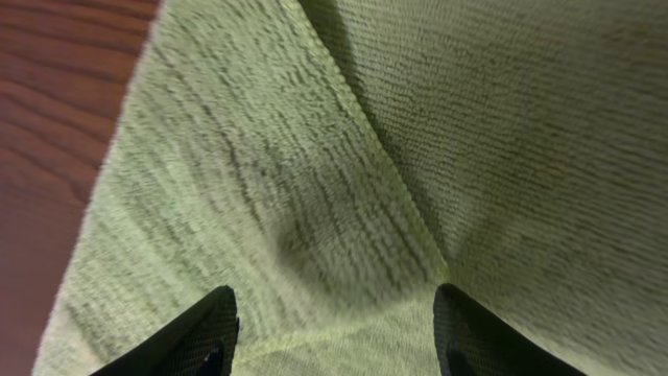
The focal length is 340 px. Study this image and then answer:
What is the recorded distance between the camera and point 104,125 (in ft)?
0.46

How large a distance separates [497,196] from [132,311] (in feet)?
0.55

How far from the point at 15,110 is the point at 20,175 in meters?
0.03

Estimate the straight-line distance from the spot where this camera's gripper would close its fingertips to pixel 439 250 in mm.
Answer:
39

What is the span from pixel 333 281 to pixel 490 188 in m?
0.06

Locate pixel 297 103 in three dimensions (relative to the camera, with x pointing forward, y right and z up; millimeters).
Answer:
(109, -11, 27)

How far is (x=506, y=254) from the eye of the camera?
0.324ft

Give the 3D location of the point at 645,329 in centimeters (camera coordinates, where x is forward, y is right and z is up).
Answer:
(9.1, 8.5, -3.9)

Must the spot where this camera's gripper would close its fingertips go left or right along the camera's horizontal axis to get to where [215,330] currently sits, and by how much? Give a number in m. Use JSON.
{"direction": "left", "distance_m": 0.028}

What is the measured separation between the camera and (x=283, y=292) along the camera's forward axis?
0.13 meters

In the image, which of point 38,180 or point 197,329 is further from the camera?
point 38,180

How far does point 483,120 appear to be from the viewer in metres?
0.09

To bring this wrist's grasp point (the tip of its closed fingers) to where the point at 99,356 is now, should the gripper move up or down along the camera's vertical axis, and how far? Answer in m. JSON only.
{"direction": "down", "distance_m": 0.057}

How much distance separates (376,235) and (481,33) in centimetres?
6.5

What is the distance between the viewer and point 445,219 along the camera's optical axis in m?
0.10

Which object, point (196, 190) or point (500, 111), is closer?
point (500, 111)

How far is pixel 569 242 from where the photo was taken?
92mm

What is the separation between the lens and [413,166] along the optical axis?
0.334 feet

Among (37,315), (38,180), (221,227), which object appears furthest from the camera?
(37,315)

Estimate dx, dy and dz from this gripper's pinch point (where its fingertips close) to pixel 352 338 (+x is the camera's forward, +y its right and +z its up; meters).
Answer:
(0.028, 0.008, -0.021)

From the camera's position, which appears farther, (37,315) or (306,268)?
(37,315)

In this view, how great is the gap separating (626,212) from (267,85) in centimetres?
10.8

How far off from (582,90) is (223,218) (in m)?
0.12

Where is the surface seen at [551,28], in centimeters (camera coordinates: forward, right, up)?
(8.2, 5.4, 3.9)

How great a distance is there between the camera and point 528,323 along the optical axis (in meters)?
0.10

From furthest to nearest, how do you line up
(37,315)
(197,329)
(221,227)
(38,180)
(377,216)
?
(37,315) > (38,180) > (221,227) > (377,216) > (197,329)

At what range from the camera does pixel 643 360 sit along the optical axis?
0.305 ft
